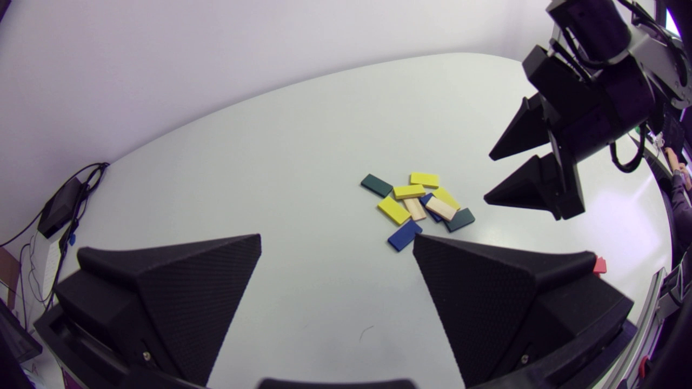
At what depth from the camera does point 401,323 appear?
219mm

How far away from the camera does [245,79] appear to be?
551 mm

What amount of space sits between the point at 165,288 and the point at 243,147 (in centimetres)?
42.2

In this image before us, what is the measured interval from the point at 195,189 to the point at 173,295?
0.39m

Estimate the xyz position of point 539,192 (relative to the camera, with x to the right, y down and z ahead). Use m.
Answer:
(0.153, 0.011, 0.137)

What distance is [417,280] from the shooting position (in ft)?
0.82

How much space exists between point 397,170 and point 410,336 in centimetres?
23.3

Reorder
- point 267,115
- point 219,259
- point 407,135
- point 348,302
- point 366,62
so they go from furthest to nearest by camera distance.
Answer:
point 366,62 → point 267,115 → point 407,135 → point 348,302 → point 219,259

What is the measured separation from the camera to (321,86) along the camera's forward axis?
1.840 ft

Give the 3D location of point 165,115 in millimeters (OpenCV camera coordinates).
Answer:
(-445, -159, 516)

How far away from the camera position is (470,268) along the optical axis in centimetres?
6.6

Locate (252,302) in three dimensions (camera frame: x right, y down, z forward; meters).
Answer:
(-0.097, 0.147, 0.250)

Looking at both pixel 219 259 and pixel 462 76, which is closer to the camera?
pixel 219 259

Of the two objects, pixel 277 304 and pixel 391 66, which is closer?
pixel 277 304

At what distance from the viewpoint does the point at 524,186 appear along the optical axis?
155 mm

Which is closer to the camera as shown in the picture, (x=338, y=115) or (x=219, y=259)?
(x=219, y=259)

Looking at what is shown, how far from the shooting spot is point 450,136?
1.311 ft

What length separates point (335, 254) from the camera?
284 mm

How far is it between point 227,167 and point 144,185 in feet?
0.72

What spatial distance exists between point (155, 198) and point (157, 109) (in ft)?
0.88

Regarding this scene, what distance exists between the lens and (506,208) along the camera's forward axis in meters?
0.29

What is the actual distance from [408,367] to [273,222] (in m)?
0.25

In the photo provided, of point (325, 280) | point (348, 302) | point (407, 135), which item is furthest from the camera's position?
point (407, 135)
